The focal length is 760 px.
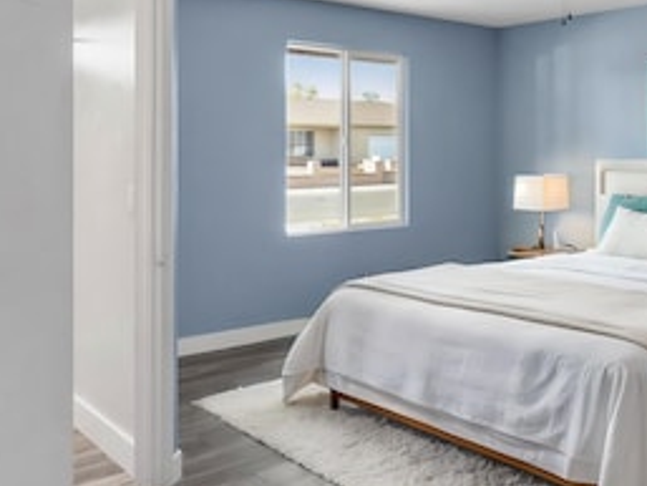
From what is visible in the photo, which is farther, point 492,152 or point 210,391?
point 492,152

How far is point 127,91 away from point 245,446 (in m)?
1.71

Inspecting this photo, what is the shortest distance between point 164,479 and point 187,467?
242mm

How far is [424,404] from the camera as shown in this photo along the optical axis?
11.3 feet

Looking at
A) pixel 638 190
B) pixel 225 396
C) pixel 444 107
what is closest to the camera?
pixel 225 396

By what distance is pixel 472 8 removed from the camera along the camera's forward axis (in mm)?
5770

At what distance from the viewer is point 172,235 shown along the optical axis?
10.6ft

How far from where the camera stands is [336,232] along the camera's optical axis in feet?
19.7

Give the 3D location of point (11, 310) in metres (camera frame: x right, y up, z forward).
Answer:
(-0.79, -0.16, 2.21)

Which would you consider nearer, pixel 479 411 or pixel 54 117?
pixel 54 117

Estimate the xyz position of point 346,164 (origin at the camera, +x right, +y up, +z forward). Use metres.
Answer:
(0.21, 0.63, 6.06)

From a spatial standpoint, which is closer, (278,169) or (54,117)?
(54,117)

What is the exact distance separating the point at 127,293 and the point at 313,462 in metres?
1.10

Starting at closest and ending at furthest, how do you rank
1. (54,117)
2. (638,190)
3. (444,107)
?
(54,117)
(638,190)
(444,107)

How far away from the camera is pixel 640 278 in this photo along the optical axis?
4.03m

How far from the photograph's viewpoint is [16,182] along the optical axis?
217cm

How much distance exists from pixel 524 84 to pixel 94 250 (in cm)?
411

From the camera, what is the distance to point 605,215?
5.44 m

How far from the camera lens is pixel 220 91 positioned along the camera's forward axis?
5.37 metres

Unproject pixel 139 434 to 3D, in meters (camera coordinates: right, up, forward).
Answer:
(-0.71, -0.76, 3.36)

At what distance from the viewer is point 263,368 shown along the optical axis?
5.04m

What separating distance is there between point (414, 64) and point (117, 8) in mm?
3240

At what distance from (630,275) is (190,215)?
289cm
